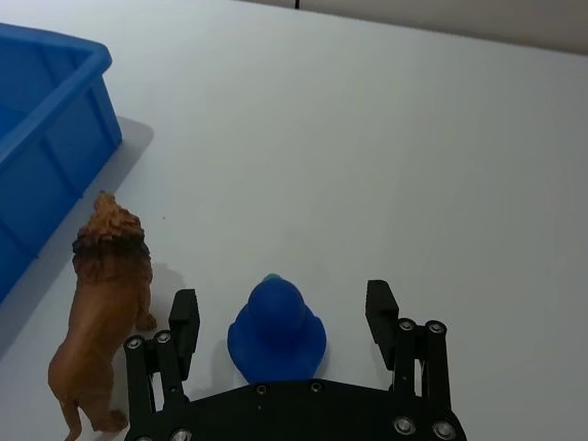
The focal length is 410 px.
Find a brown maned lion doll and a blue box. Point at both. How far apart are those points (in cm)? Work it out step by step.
Brown maned lion doll: pixel (111, 251), depth ≈ 17.0 cm
Blue box: pixel (31, 128), depth ≈ 20.5 cm
Difference across the image ≈ 8.0 cm
Depth difference = 20.5 − 17.0 = 3.5 cm
Total distance = √(difference across the image² + depth difference²) = √(8.0² + 3.5²) = 8.7 cm
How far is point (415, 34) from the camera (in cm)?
39.7
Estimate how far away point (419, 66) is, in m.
0.36
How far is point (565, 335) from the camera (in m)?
0.21
